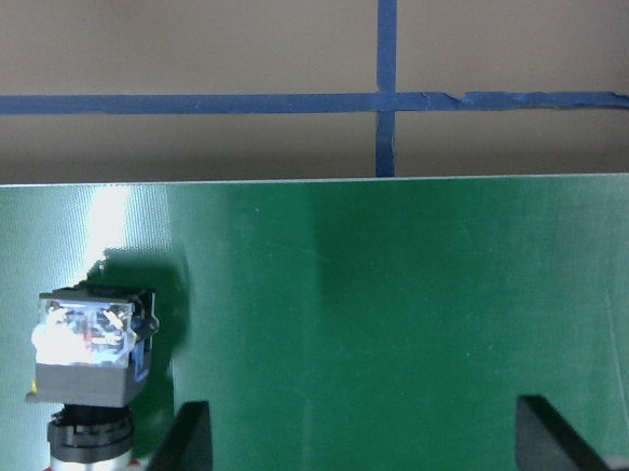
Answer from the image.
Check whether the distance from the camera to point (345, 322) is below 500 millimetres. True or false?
true
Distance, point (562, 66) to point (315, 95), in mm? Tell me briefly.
Roughly 132 millimetres.
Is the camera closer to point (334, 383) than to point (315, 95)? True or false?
true
